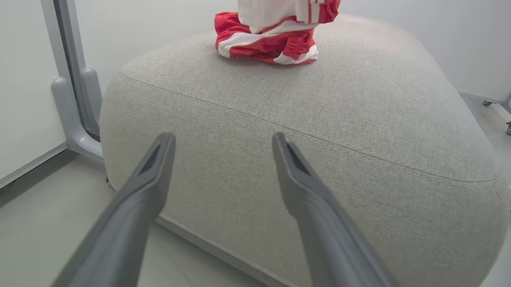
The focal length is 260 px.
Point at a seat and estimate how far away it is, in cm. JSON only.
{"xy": [316, 113], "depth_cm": 29.2}
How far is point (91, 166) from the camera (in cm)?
68.4
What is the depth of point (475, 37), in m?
0.995
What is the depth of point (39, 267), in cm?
45.1
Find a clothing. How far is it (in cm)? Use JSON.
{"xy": [266, 43], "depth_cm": 34.4}
